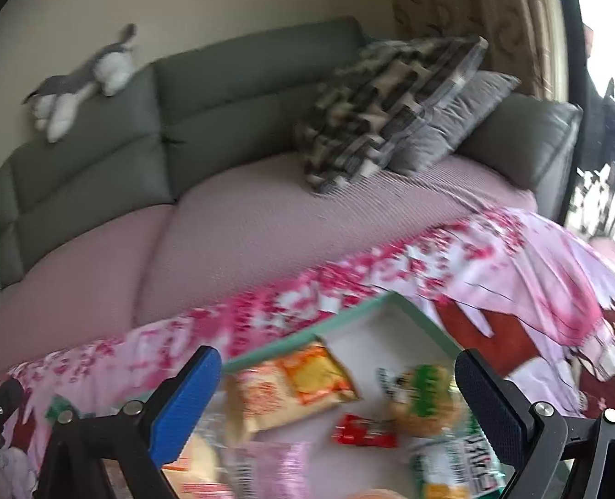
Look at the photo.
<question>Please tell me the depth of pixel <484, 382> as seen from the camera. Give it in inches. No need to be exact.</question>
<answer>About 3 inches.</answer>
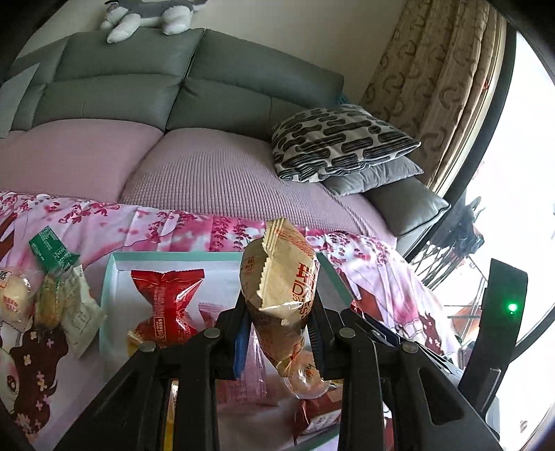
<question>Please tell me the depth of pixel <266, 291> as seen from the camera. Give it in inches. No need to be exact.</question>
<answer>About 3 inches.</answer>
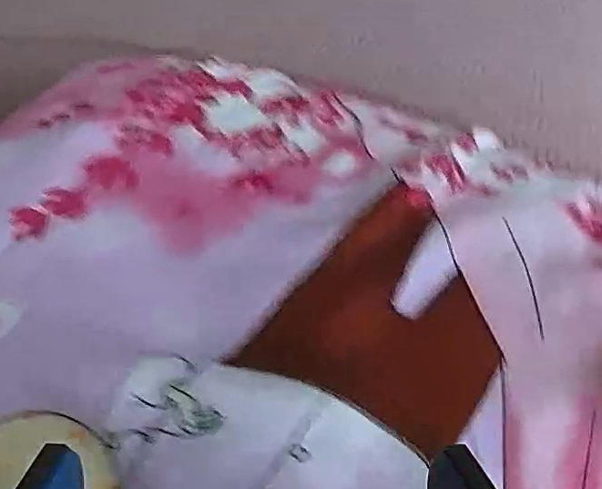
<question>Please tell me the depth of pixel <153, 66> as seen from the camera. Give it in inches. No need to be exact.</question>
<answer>About 12 inches.</answer>
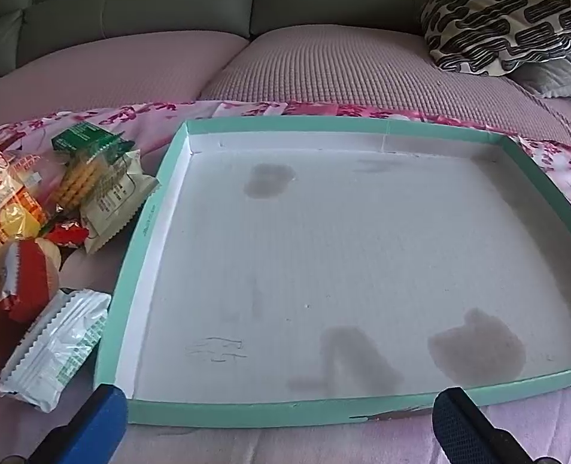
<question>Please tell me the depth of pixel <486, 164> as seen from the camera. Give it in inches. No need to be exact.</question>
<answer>About 12 inches.</answer>
